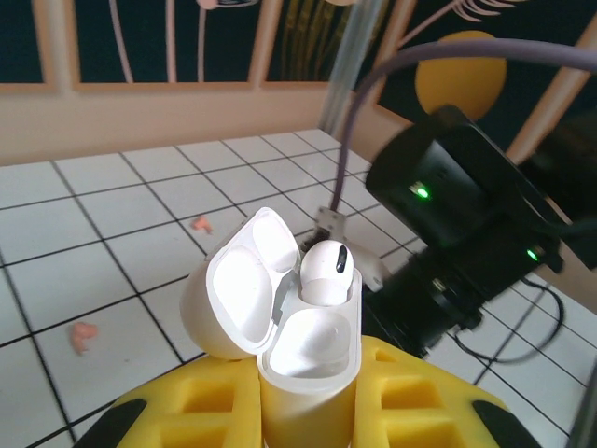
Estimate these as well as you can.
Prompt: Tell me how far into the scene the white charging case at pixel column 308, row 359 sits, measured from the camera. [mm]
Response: 79 mm

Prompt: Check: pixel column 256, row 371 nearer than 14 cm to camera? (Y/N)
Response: Y

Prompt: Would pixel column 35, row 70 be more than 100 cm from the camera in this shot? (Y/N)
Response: N

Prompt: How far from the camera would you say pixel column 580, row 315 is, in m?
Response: 0.59 m

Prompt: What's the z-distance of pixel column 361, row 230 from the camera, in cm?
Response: 62 cm

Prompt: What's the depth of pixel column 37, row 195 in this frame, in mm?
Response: 483 mm

